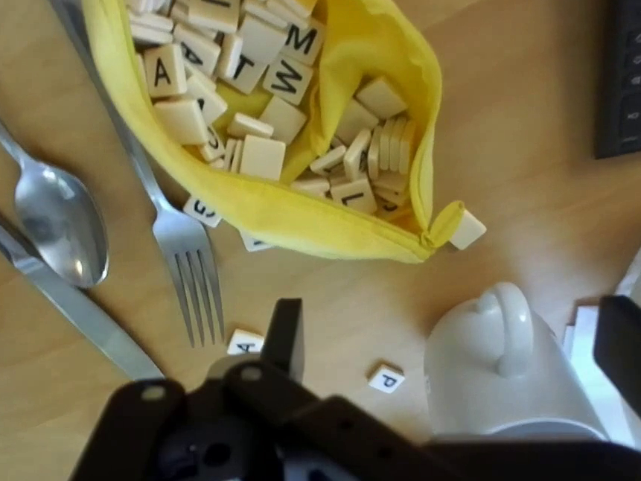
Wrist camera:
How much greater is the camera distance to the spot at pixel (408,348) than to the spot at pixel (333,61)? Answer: approximately 13.0 centimeters
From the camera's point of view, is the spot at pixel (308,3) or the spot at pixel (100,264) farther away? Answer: the spot at pixel (100,264)
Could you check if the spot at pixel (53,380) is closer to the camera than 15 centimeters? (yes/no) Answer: no
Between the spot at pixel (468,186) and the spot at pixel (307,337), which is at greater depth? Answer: the spot at pixel (307,337)
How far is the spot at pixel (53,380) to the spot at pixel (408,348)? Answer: approximately 23.0 centimeters
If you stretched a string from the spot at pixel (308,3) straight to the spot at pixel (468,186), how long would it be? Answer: approximately 12.7 centimeters
